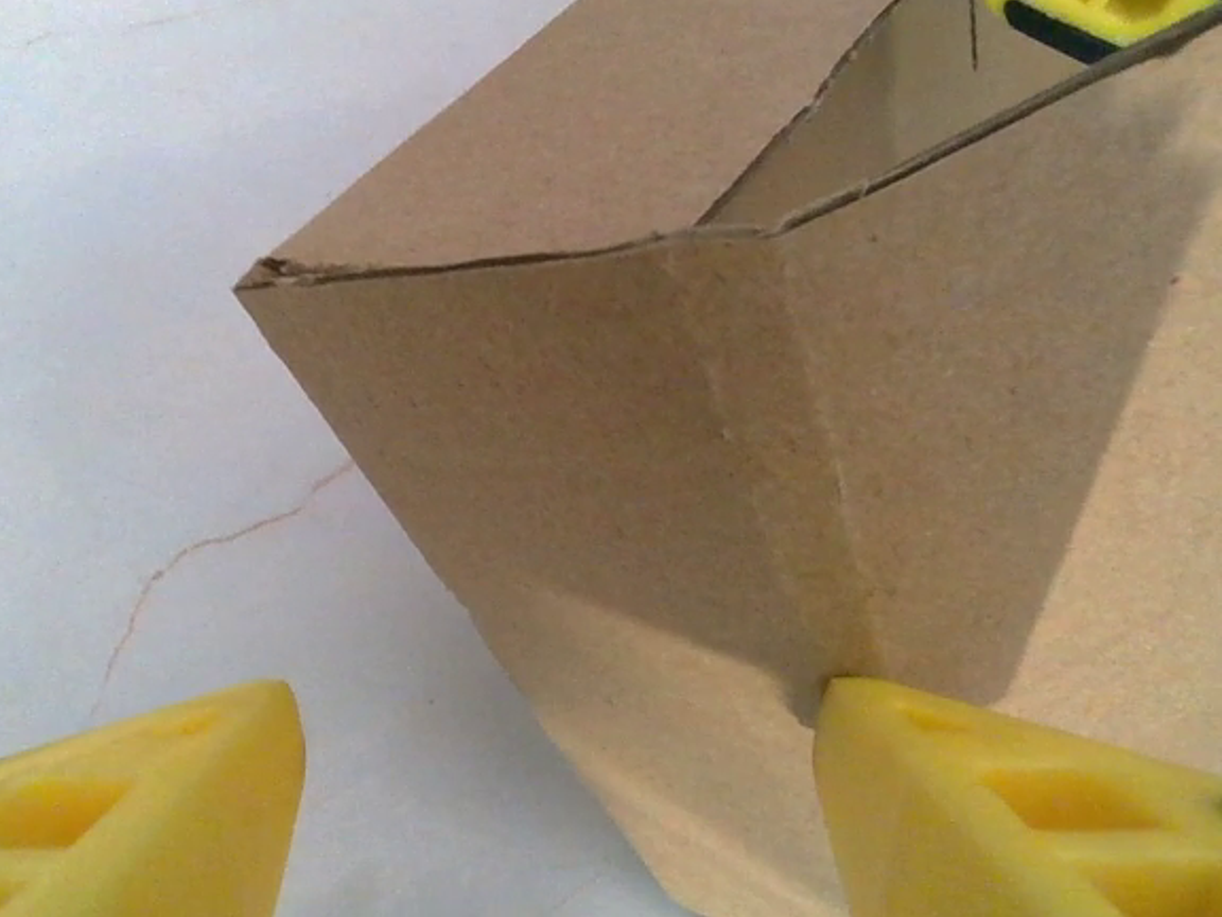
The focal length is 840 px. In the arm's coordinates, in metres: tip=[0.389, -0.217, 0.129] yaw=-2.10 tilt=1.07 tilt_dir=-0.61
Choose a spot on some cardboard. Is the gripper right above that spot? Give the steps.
Cardboard: pixel (758, 381)
Spot straight below the gripper: (489, 856)
Gap right in the picture ≈ 0.012 m
Gap up in the picture ≈ 0.019 m
Picture right, in the arm's axes = (cos(yaw), sin(yaw)) = (cos(-2.10), sin(-2.10)) = (-0.505, -0.863)
Picture up, in the arm's axes = (-sin(yaw), cos(yaw)) = (0.863, -0.505)
Move = gap right × picture right + gap up × picture up = 0.012 × (-0.505, -0.863) + 0.019 × (0.863, -0.505) = (0.010, -0.020) m
Target = tip + move = (0.389, -0.217) + (0.010, -0.020) = (0.399, -0.237) m
Length of the move = √(0.010² + (-0.020)²) = 0.022 m
Lined up (within 0.02 m)? 0.022 ≥ 0.02, so no
